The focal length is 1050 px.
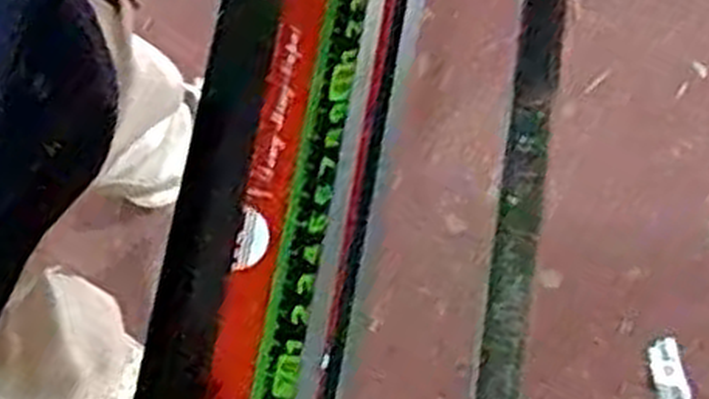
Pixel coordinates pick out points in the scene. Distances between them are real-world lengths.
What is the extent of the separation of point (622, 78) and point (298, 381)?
1275mm

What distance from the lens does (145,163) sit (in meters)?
1.053

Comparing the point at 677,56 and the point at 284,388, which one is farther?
the point at 677,56

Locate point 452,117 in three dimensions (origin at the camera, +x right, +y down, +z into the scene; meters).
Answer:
(0.135, -0.113, 1.430)

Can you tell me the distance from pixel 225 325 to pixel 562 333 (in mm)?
1120

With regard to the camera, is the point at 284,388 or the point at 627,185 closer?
the point at 284,388

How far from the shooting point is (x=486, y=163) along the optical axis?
4.680 ft

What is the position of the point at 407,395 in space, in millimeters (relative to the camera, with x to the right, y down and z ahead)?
(70, 258, 1392)

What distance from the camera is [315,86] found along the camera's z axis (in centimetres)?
36.0

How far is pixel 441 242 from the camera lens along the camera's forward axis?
1427 millimetres

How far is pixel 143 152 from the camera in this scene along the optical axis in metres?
1.021

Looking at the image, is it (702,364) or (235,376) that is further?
(702,364)

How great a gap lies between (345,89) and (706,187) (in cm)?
123.5

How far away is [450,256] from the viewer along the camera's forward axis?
1.422m

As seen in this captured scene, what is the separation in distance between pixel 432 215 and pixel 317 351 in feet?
3.635

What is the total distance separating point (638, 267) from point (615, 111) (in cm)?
23.2

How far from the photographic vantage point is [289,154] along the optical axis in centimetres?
35.6

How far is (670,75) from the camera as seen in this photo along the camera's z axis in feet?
4.965

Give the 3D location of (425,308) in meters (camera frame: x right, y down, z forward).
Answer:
(0.097, 0.147, 1.421)

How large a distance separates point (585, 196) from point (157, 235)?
596 mm

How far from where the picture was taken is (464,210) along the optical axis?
1.428m
